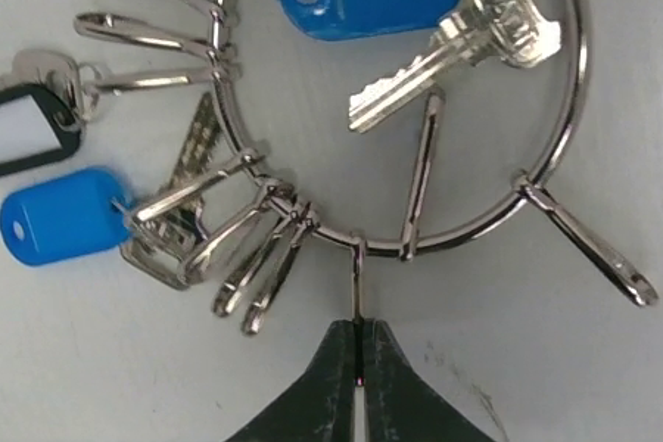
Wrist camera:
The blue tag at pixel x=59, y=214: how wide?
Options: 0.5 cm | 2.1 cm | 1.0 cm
2.1 cm
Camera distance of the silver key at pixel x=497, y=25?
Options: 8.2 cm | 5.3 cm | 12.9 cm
12.9 cm
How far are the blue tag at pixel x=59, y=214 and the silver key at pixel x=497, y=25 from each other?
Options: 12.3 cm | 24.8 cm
12.3 cm
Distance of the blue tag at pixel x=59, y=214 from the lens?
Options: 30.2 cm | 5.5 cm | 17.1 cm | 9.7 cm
17.1 cm
